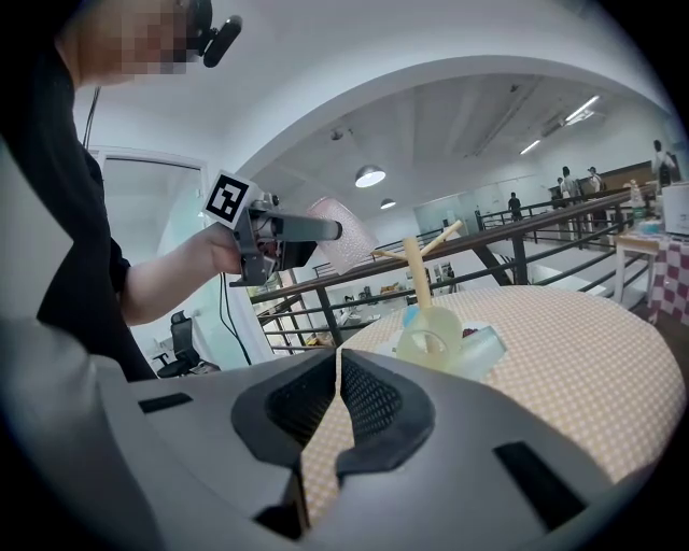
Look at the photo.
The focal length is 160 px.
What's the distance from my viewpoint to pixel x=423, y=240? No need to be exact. 5.8 metres
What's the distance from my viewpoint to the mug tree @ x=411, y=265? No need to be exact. 0.2 metres
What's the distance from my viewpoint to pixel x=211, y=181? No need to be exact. 1.2 metres
